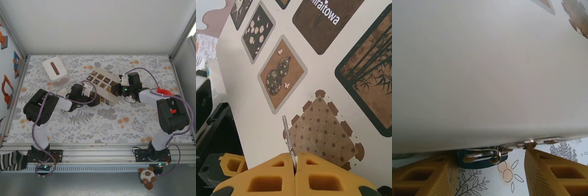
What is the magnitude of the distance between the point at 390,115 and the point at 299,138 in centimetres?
5.1

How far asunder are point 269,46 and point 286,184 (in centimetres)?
10.1

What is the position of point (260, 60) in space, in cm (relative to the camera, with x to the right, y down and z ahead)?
(-2.5, -2.8, 14.8)

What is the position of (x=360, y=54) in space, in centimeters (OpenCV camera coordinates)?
(2.9, -1.9, 8.6)

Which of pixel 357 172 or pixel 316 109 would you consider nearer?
pixel 357 172

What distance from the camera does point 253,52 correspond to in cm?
15.8

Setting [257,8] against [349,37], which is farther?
[257,8]

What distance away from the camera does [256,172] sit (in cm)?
7.4

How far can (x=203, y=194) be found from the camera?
0.583 feet

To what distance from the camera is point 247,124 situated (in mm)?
156

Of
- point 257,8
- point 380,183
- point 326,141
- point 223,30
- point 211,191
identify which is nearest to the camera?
point 380,183

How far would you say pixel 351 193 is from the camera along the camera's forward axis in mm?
61

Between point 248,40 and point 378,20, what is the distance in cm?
11.3

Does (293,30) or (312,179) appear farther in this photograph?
(293,30)

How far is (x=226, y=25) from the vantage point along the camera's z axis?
0.686ft

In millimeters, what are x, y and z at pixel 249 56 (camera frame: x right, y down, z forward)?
(-36, -34, 162)

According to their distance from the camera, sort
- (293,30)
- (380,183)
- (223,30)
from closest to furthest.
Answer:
(380,183), (293,30), (223,30)

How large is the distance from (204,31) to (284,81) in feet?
1.060

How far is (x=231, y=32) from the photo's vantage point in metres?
0.197

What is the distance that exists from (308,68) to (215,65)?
0.875 ft

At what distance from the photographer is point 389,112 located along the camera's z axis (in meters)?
0.073

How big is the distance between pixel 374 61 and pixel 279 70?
0.211 feet

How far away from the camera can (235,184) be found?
67 mm
